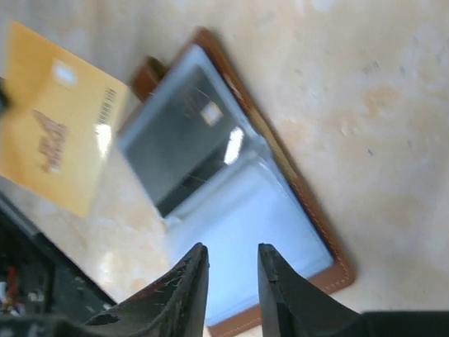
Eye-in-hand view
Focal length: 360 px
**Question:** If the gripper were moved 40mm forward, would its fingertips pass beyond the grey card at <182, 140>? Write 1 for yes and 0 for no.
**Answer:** 0

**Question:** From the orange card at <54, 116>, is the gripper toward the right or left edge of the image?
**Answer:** right

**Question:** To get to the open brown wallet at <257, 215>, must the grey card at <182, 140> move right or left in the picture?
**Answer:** right

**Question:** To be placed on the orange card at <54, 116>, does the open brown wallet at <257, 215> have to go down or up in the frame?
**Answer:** up

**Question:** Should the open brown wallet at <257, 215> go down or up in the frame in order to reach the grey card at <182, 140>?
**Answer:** up

